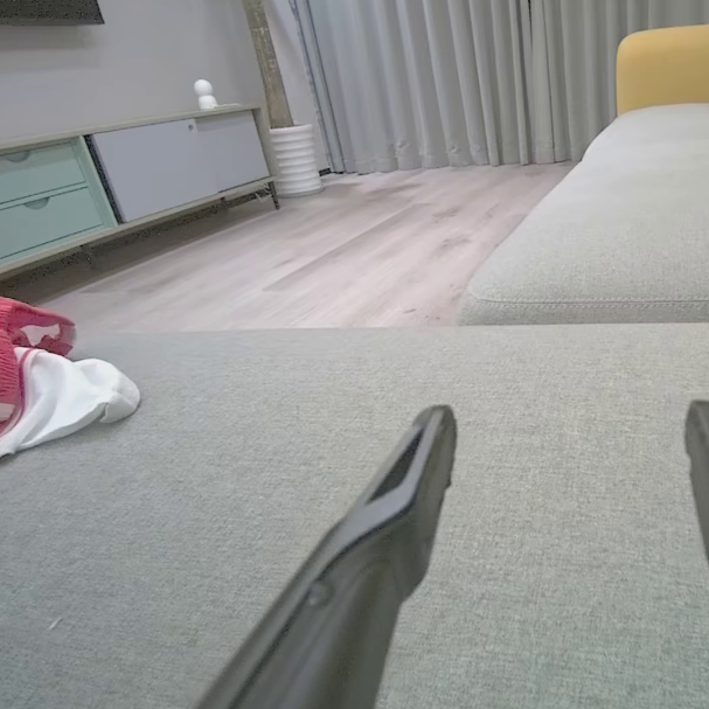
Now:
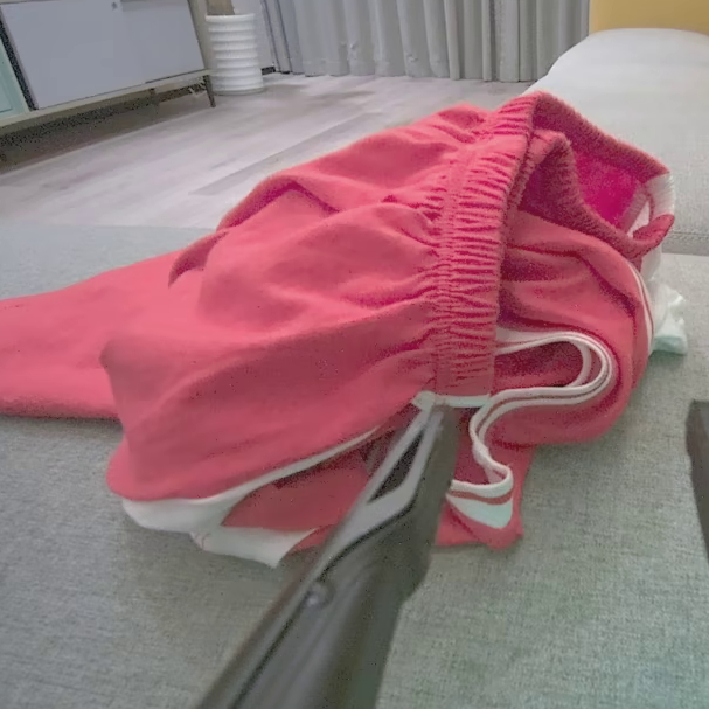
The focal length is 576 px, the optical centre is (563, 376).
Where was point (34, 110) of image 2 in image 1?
[122, 224]
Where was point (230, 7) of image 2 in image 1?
[290, 120]
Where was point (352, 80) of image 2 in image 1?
[400, 174]
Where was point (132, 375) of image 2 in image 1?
moved
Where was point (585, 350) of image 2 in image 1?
moved
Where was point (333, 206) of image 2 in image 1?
moved
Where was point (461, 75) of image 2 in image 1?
[500, 161]
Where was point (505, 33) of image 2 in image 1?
[538, 120]
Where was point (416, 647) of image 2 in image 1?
[547, 686]
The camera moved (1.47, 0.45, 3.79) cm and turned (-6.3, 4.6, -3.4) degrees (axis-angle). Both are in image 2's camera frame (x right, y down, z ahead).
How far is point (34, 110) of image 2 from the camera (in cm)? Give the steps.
In image 1: (122, 224)
Lens distortion: too large to triangulate
Depth by eye ≈ 184.7 cm
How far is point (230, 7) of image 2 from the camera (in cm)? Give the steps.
In image 1: (290, 120)
Lens distortion: too large to triangulate
Depth by eye ≈ 287.2 cm
